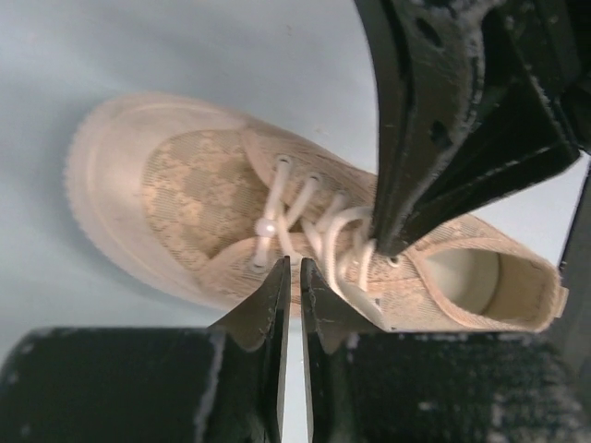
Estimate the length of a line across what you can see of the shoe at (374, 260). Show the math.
Real size ≈ 23.1 cm
Edges: (68, 158), (551, 319)
Size in the image = √((551 − 68)² + (319 − 158)²) = 509 px
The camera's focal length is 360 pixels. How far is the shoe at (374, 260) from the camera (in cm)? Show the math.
Depth = focal length × real size / size in the image = 360 × 23.1 / 509 = 16.3 cm
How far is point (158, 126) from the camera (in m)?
0.14
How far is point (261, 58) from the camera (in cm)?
20.7
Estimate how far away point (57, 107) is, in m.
0.17
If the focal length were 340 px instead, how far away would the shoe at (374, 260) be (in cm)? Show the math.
Depth = focal length × real size / size in the image = 340 × 23.1 / 509 = 15.4 cm
